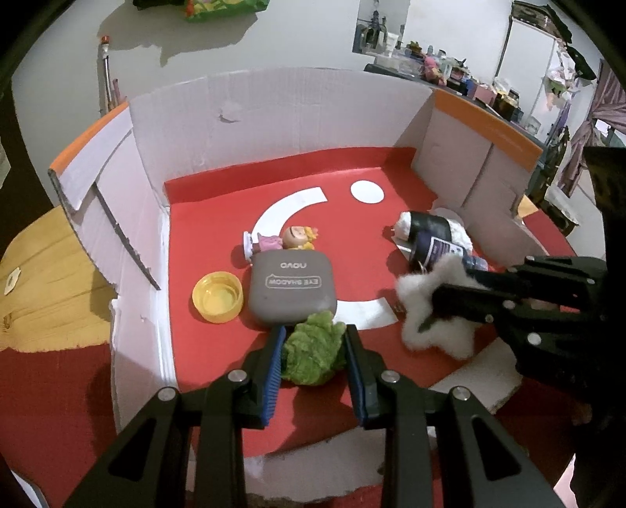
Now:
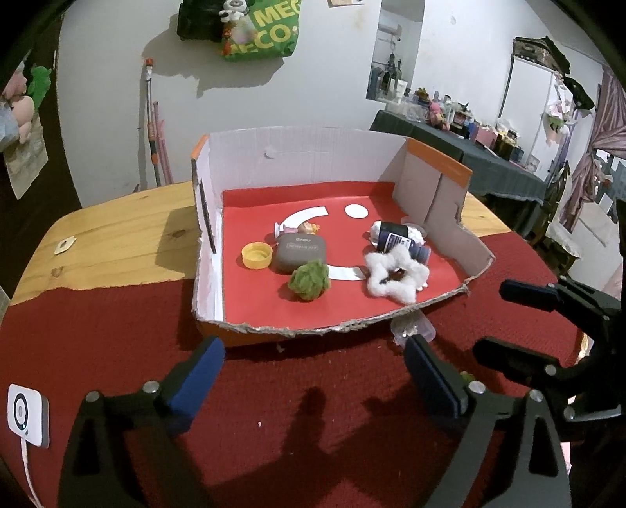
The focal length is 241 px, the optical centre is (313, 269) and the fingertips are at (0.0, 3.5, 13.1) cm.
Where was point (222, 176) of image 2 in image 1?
[160, 157]
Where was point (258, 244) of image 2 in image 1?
[220, 275]
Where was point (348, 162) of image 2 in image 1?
[352, 119]
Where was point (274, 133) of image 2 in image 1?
[236, 81]
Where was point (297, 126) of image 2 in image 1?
[271, 68]
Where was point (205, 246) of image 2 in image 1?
[130, 299]
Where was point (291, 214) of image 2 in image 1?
[270, 205]
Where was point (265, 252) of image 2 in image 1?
[231, 287]
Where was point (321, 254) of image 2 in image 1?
[325, 292]
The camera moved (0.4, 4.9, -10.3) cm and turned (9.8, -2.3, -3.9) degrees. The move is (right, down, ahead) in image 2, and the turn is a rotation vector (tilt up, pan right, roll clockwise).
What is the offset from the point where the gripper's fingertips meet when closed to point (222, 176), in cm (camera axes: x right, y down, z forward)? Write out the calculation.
In image 1: (160, 157)
Lens distortion: too large to triangulate
Depth ≈ 26.9 cm
Right of the camera ≈ -11.4 cm
Down from the camera ≈ -11.7 cm
From the fingertips = (right, down, depth) - fingertips = (-11.4, -11.7, 26.9) - (0.0, 3.5, 13.1) = (-11.4, -15.2, 13.8) cm
Between the fingers? no
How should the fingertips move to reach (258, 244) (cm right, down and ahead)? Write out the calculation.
In image 1: (220, 275)
Lens distortion: small
Without the rotation = (220, 275) rotated by (-9.8, 2.3, 3.9) degrees = (228, 310)
Parallax in y = 310 - 244 = 66 px
Pixels from centre = 310 - 269 = 41 px
Depth = (focal length * move down - pixels from centre * move ahead) / parallax = (241 * 4.9 - 41 * (-10.3)) / 66 = (1180.9 - (-422.3)) / 66 = 1603.2 / 66 = 24.3 cm
Right of the camera = (x - centre x) * depth / focal length = (258 - 313) * 24.3 / 241 = -5.5 cm
Down from the camera = (y - centre y) * depth / focal length = (244 - 269) * 24.3 / 241 = -2.5 cm
From the fingertips = (right, down, depth) - fingertips = (-5.5, -2.5, 24.3) - (0.0, 3.5, 13.1) = (-5.5, -6.0, 11.2) cm
Between the fingers? no
